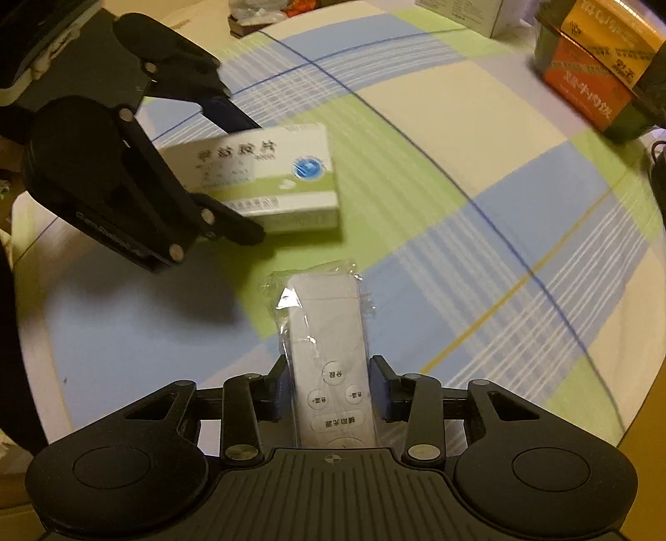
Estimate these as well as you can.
Estimate the camera's range to the surface at [443, 43].
(a) 16.9 cm
(b) 27.0 cm
(c) 43.1 cm
(b) 27.0 cm
Check whether the surface at [502, 522] lies at a greater depth than the surface at [371, 225].
(a) Yes
(b) No
(b) No
Compare the surface at [413, 102] with the surface at [581, 340]: which one is closer to the camera?
(a) the surface at [413, 102]
(b) the surface at [581, 340]
(b) the surface at [581, 340]
distance from camera to the surface at [535, 257]?
(a) 33.7 cm
(b) 18.5 cm
(b) 18.5 cm
